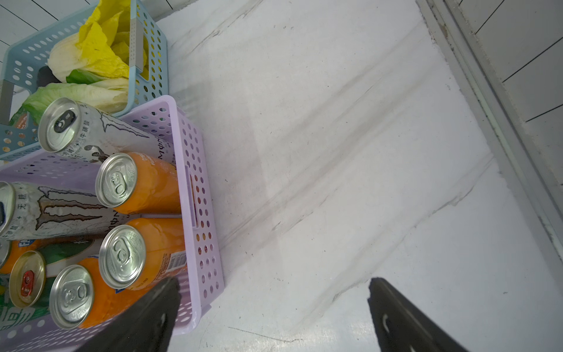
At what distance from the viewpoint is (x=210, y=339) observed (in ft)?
0.871

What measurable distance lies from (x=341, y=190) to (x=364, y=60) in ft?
0.595

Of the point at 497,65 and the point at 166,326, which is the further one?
the point at 497,65

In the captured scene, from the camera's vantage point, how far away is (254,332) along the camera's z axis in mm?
255

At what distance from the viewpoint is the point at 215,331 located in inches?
10.49

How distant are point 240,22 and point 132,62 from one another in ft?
0.621

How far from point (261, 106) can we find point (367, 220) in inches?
8.52

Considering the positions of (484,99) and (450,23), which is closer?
(484,99)

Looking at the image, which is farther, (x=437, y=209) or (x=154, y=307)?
(x=437, y=209)

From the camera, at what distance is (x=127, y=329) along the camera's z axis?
0.214 feet

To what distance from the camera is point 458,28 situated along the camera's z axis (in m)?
0.289

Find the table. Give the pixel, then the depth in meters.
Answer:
[335,152], 0.272 meters

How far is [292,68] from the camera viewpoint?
31.0 cm

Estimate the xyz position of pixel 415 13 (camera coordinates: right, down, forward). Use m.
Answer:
(0.201, -0.217, 0.282)

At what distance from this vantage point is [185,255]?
0.738 ft

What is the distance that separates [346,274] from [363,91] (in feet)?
0.753

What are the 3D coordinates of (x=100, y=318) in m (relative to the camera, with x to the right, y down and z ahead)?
(-0.171, 0.130, 0.193)

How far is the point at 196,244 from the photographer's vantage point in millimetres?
229
